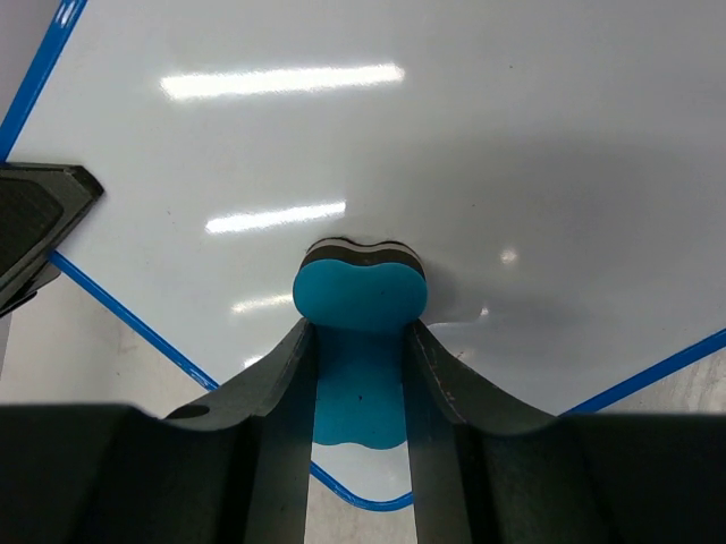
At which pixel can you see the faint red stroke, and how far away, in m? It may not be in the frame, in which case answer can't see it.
can't see it
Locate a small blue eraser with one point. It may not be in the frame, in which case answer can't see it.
360,297
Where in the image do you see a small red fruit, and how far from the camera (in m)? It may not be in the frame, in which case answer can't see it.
can't see it
